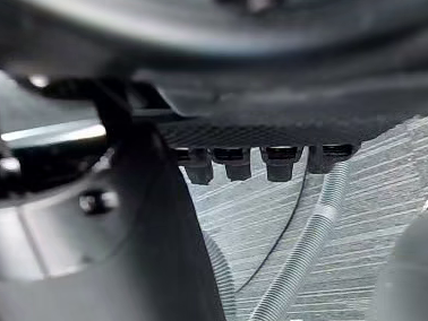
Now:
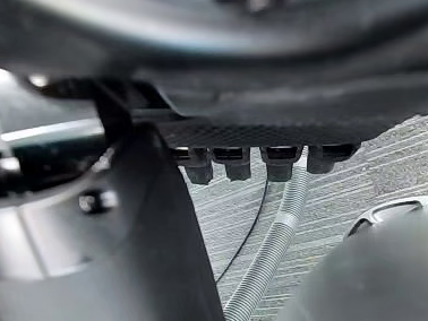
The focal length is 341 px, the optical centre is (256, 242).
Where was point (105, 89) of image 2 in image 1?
on the gripper
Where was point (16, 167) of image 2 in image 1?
on the gripper
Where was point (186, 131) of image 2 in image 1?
on the gripper
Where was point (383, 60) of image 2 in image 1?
on the gripper
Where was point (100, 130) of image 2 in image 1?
on the gripper
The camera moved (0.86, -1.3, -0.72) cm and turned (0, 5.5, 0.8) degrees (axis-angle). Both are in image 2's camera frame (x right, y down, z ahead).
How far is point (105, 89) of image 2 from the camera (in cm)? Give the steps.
Same point in image 1: it moves with the camera, so can't triangulate
Depth by eye: about 5.4 cm
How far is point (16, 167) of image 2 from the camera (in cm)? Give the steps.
Same point in image 1: it moves with the camera, so can't triangulate
Depth by eye: about 5.5 cm
